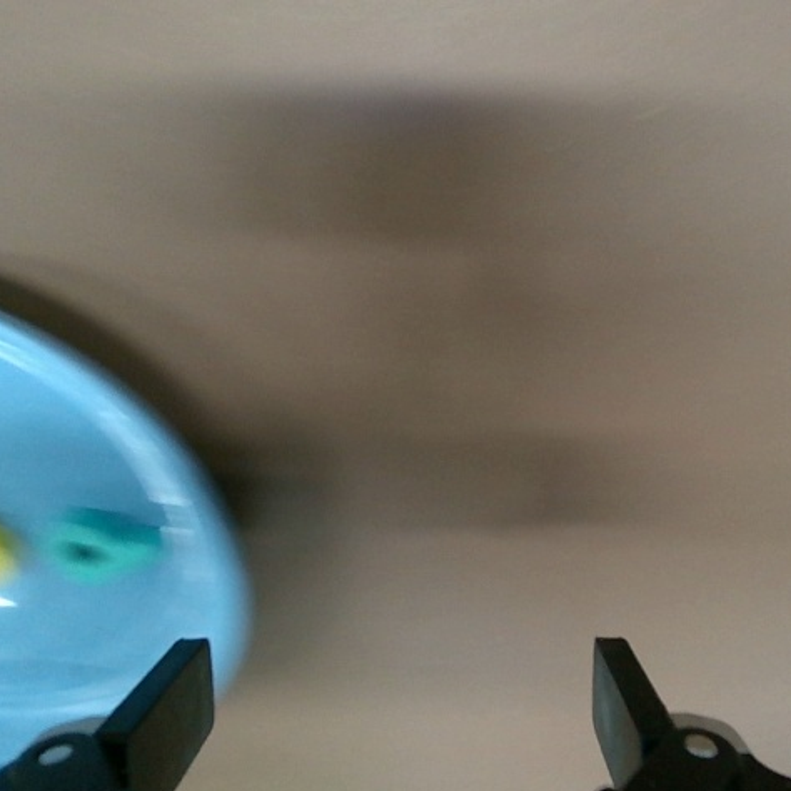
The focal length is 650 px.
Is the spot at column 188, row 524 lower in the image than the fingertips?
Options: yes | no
no
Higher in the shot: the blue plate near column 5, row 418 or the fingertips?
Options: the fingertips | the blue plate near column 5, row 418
the blue plate near column 5, row 418
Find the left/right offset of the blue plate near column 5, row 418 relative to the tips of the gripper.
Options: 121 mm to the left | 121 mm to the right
121 mm to the left
